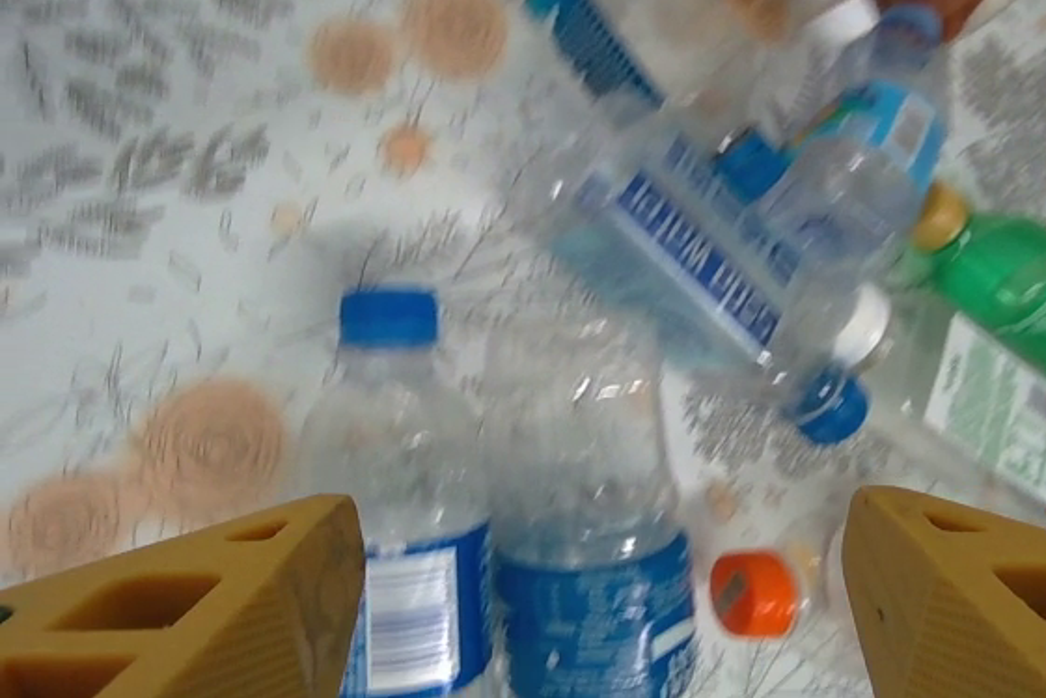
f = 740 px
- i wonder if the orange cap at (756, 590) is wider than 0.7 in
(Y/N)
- Y.
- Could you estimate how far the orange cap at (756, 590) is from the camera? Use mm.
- ~257 mm.
